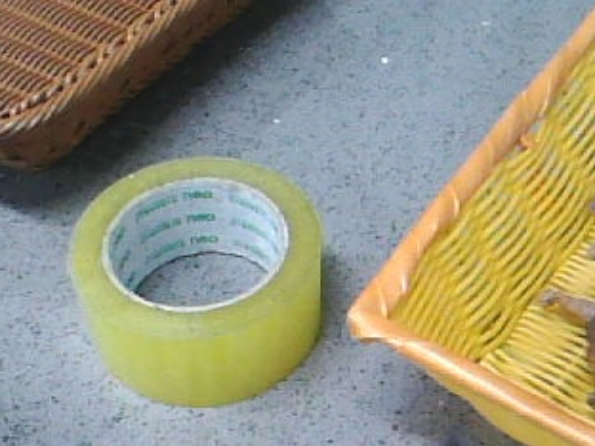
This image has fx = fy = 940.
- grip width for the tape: 103 mm
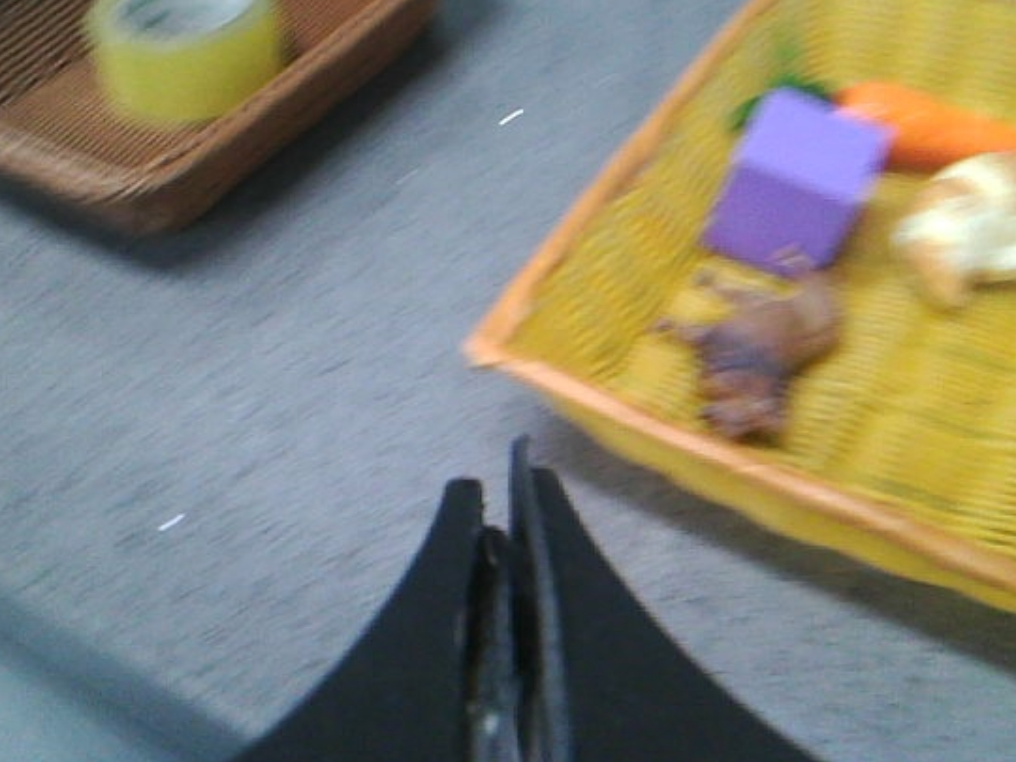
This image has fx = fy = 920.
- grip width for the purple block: 59 mm
